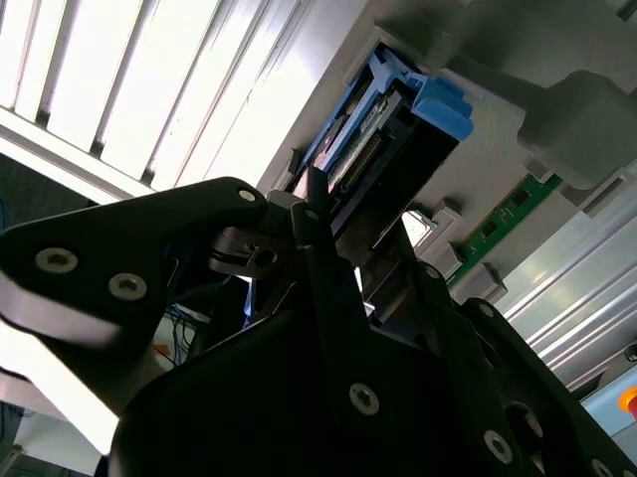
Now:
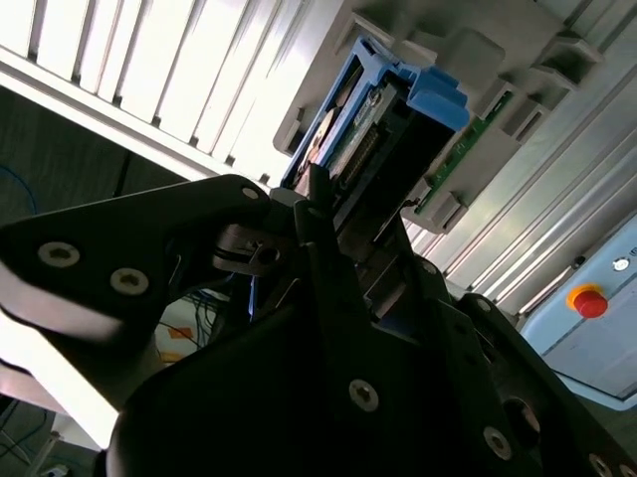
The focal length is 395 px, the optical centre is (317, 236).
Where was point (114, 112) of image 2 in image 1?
[39, 136]
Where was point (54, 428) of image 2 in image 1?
[16, 442]
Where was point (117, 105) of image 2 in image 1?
[44, 127]
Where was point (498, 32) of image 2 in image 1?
[574, 63]
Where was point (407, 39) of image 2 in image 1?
[447, 66]
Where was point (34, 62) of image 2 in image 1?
out of view
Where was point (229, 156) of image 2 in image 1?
hidden
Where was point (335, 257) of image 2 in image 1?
on the gripper
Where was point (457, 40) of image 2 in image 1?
[574, 93]
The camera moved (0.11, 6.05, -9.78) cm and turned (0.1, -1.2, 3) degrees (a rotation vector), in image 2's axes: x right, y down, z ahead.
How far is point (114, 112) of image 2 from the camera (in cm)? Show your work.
Match in image 1: (39, 136)
Lens distortion: small
With the camera's turn undone = (39, 136) rotated by (-0.1, 1.2, -3) degrees = (47, 152)
Shift in x = 47 - 114 = -67 px
Pixels from centre = 47 - 317 = -270 px
Depth = (focal length * move right - pixels from centre * move ahead) / shift = (395 * 0.11 - (-270) * (-9.78)) / (-67) = (43.45 - 2640.6) / (-67) = -2597.15 / (-67) = 38.8 cm
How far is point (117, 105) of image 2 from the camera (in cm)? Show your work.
Match in image 1: (44, 127)
Lens distortion: small
With the camera's turn undone = (44, 127) rotated by (-0.1, 1.2, -3) degrees = (51, 143)
Shift in x = 51 - 117 = -66 px
Pixels from centre = 51 - 317 = -266 px
Depth = (focal length * move right - pixels from centre * move ahead) / shift = (395 * 0.11 - (-266) * (-9.78)) / (-66) = (43.45 - 2601.48) / (-66) = -2558.03 / (-66) = 38.8 cm
